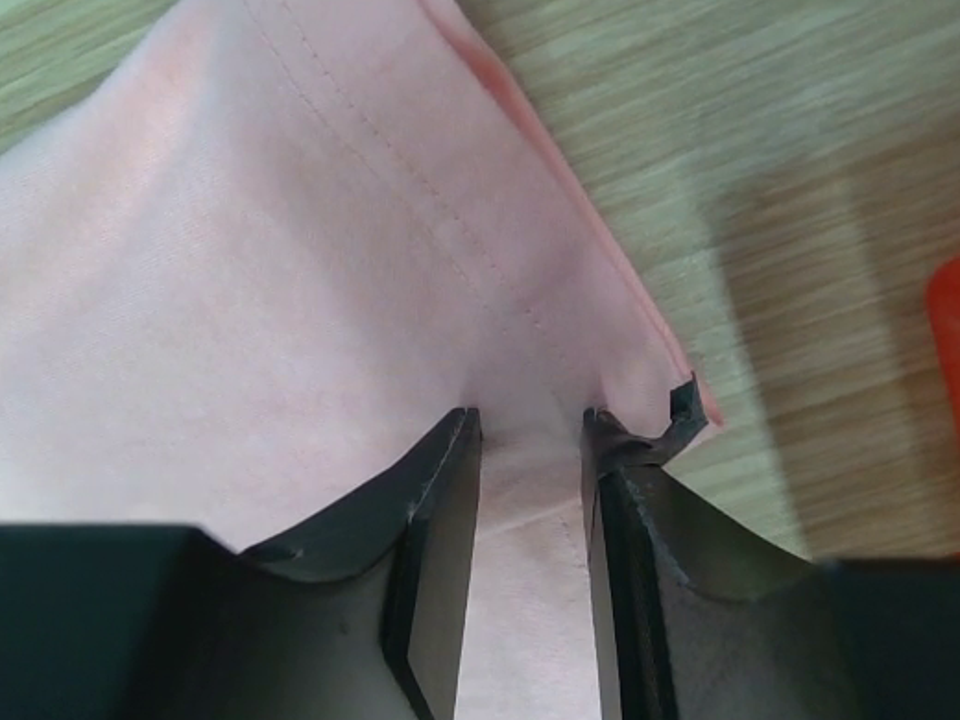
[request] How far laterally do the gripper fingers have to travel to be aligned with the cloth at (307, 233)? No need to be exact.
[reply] left by 5 centimetres
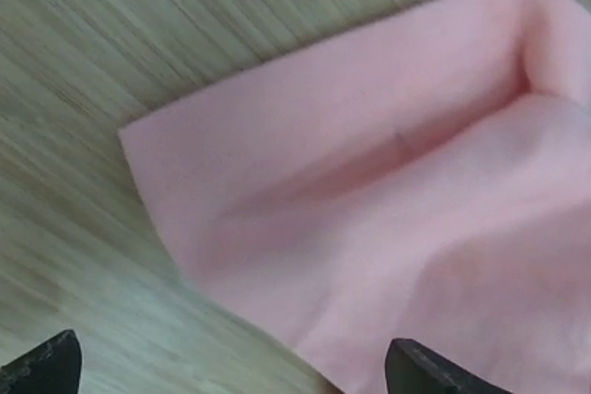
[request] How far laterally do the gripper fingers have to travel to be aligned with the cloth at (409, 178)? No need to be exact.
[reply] right by 5 centimetres
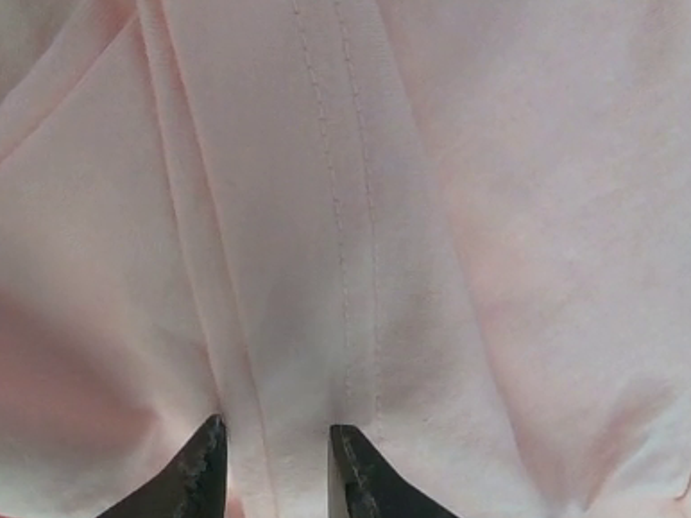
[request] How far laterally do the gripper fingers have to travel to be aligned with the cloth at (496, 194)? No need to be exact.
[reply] right by 5 centimetres
